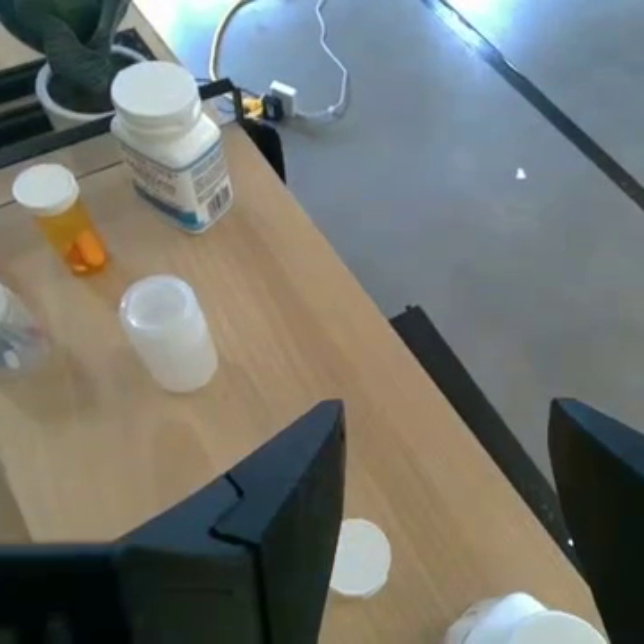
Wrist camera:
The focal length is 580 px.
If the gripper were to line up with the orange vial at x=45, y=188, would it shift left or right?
left
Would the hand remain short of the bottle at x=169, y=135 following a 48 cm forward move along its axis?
no
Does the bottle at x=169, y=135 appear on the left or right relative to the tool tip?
left
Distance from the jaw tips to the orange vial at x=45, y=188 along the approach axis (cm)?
approx. 17.6 cm
